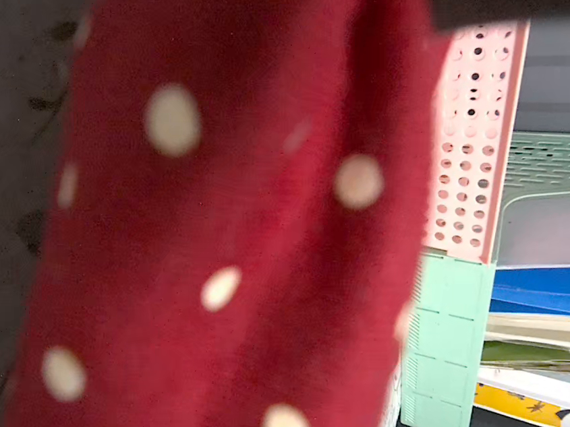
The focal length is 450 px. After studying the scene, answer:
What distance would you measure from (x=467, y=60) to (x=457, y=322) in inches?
12.02

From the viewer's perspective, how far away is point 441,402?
2.158 ft

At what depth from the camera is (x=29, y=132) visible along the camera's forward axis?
81mm

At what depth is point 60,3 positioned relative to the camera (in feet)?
0.278

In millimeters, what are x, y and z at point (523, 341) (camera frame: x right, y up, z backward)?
(317, -163, -641)

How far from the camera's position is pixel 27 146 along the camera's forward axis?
81mm

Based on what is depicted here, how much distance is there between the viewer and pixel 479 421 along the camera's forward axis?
2.198 ft

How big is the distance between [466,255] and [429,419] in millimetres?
331

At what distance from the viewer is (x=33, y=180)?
83 millimetres

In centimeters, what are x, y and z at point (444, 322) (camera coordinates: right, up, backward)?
(18.9, -12.4, -56.5)

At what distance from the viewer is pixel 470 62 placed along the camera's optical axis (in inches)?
14.47

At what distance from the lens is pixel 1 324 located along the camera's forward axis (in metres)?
0.080

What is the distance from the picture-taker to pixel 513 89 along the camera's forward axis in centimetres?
36.6

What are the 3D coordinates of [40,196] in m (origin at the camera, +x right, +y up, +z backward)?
(-0.048, 0.003, -0.085)
